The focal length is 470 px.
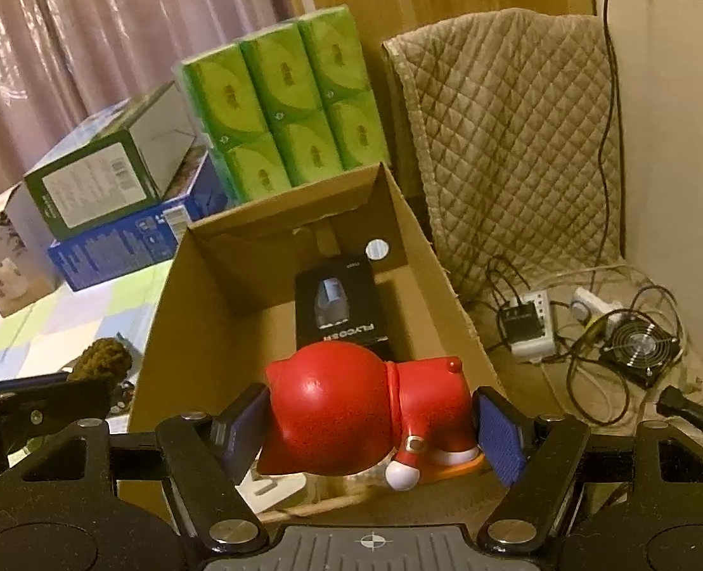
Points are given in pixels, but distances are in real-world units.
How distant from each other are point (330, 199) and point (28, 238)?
0.582 metres

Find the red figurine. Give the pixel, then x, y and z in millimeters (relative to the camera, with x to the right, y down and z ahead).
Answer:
[354,416], at (1, 34, 121)

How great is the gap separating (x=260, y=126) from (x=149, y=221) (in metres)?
0.213

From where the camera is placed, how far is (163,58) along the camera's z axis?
4.640 ft

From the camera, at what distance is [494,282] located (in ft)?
2.887

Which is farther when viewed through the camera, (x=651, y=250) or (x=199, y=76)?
(x=651, y=250)

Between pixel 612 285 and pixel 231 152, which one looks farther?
pixel 612 285

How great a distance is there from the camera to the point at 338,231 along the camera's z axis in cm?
49.1

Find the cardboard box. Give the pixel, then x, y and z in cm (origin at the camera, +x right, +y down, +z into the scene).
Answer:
(170,324), at (-14.9, 3.2, 37.1)

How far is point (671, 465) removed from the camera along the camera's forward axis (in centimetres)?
7.0

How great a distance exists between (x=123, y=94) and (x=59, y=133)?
306mm

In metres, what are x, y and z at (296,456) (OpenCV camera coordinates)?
(-0.015, 0.046, 0.123)

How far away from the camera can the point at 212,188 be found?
2.411 ft

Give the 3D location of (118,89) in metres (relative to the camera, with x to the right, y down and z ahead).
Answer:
(-0.834, -0.690, 1.441)

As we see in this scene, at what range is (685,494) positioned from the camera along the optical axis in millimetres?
56

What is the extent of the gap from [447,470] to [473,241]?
75.6 cm

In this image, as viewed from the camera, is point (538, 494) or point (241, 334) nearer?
point (538, 494)

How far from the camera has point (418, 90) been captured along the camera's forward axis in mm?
701

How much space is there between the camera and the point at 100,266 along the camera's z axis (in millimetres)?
683
